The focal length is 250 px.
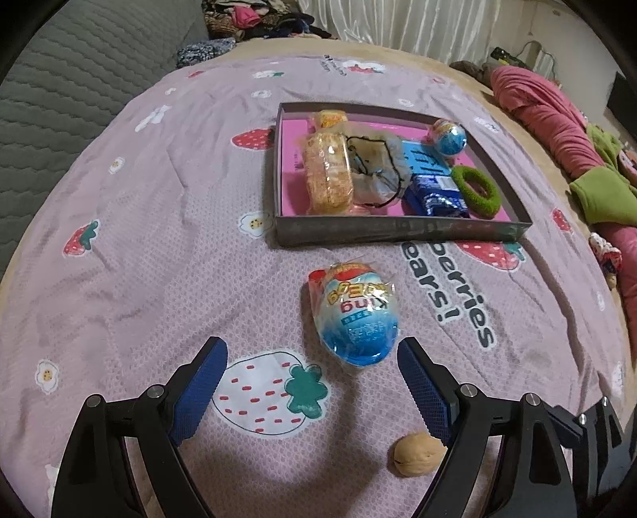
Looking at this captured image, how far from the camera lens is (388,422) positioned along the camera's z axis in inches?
5.34

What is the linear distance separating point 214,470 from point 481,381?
0.665 feet

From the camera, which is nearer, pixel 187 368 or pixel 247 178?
pixel 187 368

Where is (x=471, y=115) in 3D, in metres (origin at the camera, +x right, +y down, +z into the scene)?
(0.371, -0.372, 0.404)

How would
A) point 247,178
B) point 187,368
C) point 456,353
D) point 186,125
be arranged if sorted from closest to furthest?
point 187,368 → point 456,353 → point 247,178 → point 186,125

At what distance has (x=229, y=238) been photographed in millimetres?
203

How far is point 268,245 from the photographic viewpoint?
8.08 inches

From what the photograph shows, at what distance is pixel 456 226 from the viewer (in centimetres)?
20.7

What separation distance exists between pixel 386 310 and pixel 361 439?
0.087 m

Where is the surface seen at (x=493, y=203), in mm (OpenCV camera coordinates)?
(213, -83, 227)

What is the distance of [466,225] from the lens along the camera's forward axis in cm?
20.5

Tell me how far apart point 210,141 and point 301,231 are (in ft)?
0.692

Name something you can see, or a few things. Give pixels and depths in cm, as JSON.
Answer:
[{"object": "pink strawberry bedspread", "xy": [159, 239], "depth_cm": 19.4}, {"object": "orange snack bag", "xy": [329, 175], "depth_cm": 19.8}]

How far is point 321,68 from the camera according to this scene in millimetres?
463

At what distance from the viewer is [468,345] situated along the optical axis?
0.164 metres

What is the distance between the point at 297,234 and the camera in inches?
7.90

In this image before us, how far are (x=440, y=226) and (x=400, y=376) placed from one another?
0.139m

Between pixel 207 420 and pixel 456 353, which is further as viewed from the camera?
pixel 456 353
